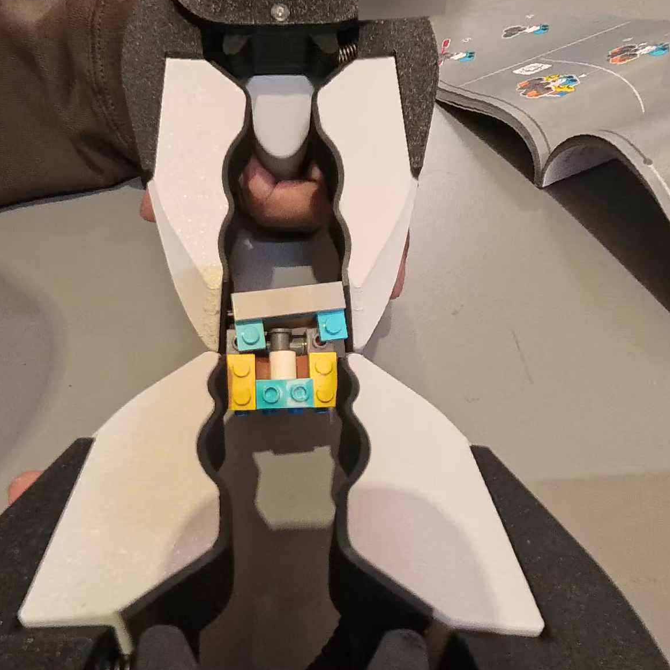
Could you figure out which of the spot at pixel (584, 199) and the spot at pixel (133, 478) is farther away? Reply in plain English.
Probably the spot at pixel (584, 199).
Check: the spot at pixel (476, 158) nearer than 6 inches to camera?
No.
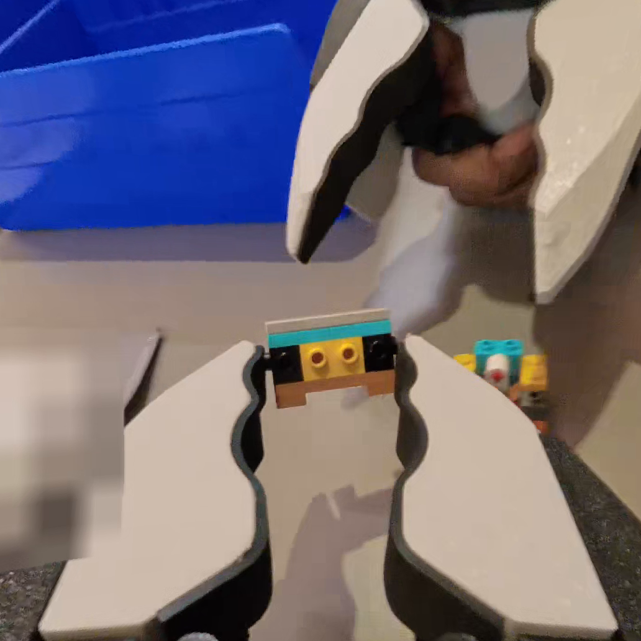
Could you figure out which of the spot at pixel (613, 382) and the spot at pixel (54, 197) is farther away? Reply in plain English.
Probably the spot at pixel (54, 197).
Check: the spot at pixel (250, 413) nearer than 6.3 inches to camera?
Yes.
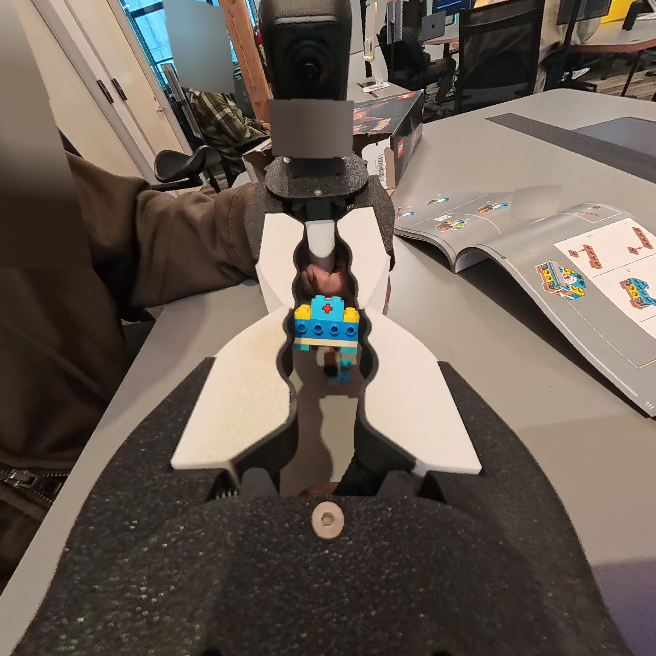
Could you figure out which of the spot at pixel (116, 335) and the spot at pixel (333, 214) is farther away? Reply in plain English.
Probably the spot at pixel (116, 335).
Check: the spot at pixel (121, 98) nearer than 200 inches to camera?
Yes.
